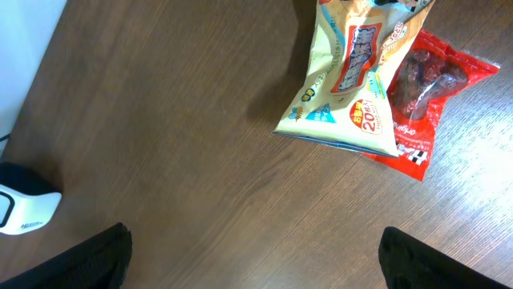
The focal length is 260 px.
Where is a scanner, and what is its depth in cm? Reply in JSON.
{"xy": [23, 210], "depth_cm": 41.8}
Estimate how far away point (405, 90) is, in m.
0.295
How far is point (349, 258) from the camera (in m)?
0.383
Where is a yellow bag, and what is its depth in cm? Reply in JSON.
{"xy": [361, 80], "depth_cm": 26.9}
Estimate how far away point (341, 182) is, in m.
0.367
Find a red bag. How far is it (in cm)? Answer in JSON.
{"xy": [430, 88], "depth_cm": 28.5}
